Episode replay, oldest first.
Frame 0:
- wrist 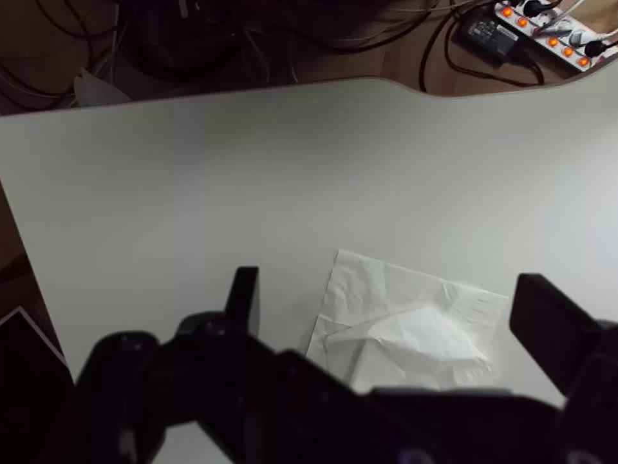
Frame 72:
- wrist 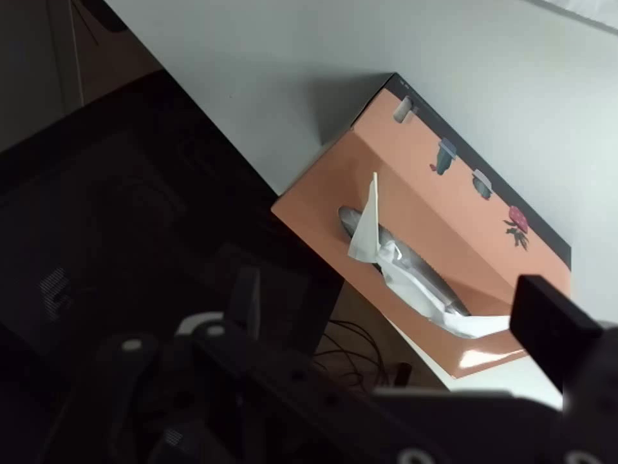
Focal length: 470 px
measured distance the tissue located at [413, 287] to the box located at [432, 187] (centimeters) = 9.1
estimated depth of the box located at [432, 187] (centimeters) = 35.4
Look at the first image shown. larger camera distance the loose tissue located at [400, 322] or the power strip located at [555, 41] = power strip
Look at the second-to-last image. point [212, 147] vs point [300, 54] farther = point [300, 54]
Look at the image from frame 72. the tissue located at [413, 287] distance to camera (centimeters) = 29.9
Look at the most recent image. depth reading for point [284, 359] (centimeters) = 9.6
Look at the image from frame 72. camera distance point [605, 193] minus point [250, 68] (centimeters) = -7.0
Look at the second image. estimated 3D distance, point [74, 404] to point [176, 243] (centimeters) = 56.2
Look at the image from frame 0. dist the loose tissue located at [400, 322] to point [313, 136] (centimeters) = 24.9
